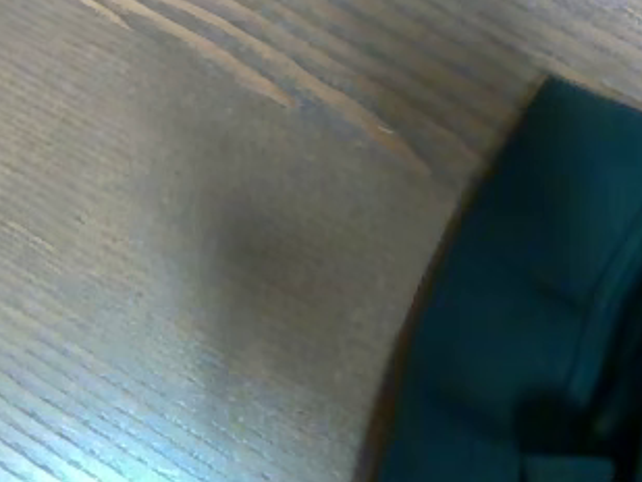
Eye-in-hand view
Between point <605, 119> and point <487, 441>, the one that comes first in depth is point <487, 441>.
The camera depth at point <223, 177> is 10.5 inches.
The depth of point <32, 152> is 10.2 inches.
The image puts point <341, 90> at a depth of 11.0 inches.
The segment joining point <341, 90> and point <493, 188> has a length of 2.8 inches.
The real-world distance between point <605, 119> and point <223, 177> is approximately 6.1 inches.
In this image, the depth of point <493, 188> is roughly 10.9 inches.
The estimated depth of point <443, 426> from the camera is 9.6 inches.
